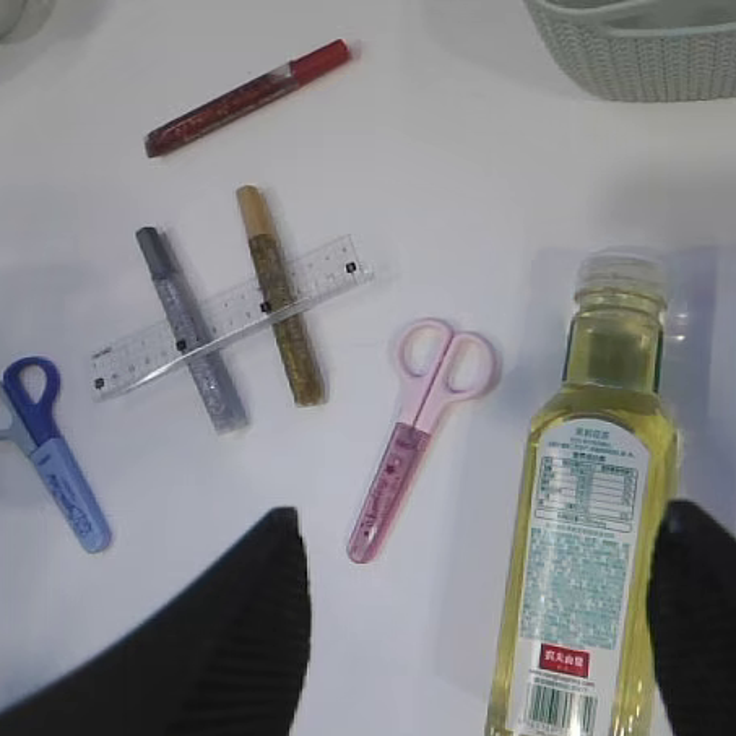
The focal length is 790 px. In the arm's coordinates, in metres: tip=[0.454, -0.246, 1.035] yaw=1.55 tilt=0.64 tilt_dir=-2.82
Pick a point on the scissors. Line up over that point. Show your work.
Scissors: pixel (33, 431)
Spot straight below the gripper: (587, 510)
Offset right in the image ≈ -0.306 m
Offset up in the image ≈ 0.044 m
Image right, in the arm's axes = (cos(yaw), sin(yaw)) = (cos(1.55), sin(1.55)) = (0.021, 1.000)
Image up, in the arm's axes = (-sin(yaw), cos(yaw)) = (-1.000, 0.021)
Move = offset right · image right + offset up · image up = -0.306 · (0.021, 1.000) + 0.044 · (-1.000, 0.021) = (-0.050, -0.305) m
Goal = tip + move = (0.454, -0.246) + (-0.050, -0.305) = (0.404, -0.551) m
Distance to move = √((-0.050)² + (-0.305)²) = 0.309 m
Lined up before the move (within 0.02 m)? 0.309 ≥ 0.02, so no
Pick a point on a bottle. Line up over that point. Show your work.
Bottle: pixel (571, 697)
Spot straight below the gripper: (587, 510)
Offset right in the image ≈ -0.008 m
Offset up in the image ≈ -0.066 m
Image right, in the arm's axes = (cos(yaw), sin(yaw)) = (cos(1.55), sin(1.55)) = (0.021, 1.000)
Image up, in the arm's axes = (-sin(yaw), cos(yaw)) = (-1.000, 0.021)
Move = offset right · image right + offset up · image up = -0.008 · (0.021, 1.000) + (-0.066) · (-1.000, 0.021) = (0.066, -0.009) m
Goal = tip + move = (0.454, -0.246) + (0.066, -0.009) = (0.520, -0.255) m
Distance to move = √(0.066² + (-0.009)²) = 0.067 m
Lined up before the move (within 0.02 m)? 0.067 ≥ 0.02, so no
